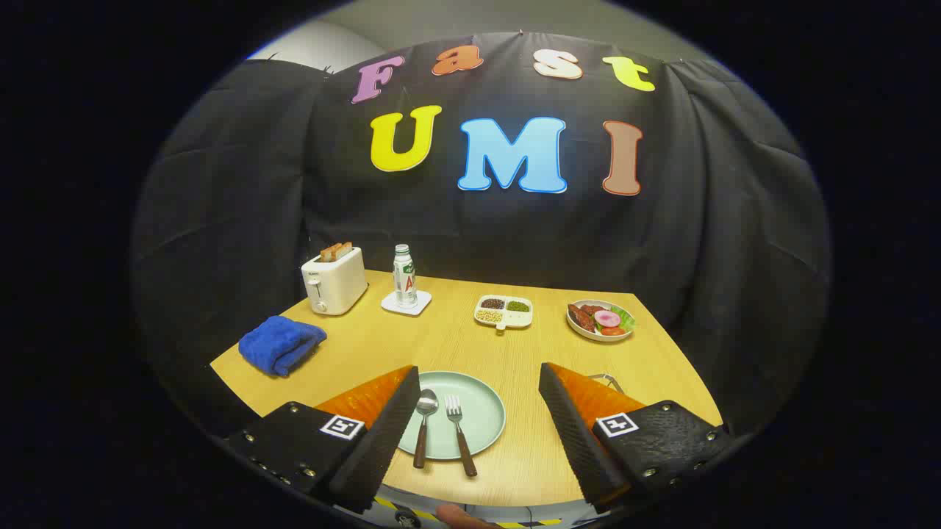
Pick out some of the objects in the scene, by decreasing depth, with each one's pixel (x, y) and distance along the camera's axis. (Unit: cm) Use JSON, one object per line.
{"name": "yellow letter U", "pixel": [383, 156], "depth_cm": 79.8}
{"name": "white square coaster", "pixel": [389, 303], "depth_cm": 69.1}
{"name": "blue letter M", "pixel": [537, 142], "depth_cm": 66.6}
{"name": "white bottle", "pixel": [403, 272], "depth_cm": 64.4}
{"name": "divided food tray", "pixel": [502, 318], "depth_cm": 62.9}
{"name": "plate of food", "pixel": [598, 320], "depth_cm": 58.2}
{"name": "white toaster", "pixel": [332, 288], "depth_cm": 57.6}
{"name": "fork", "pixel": [452, 404], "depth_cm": 35.2}
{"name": "spoon", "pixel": [427, 404], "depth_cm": 33.9}
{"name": "light green plate", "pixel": [483, 421], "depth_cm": 31.6}

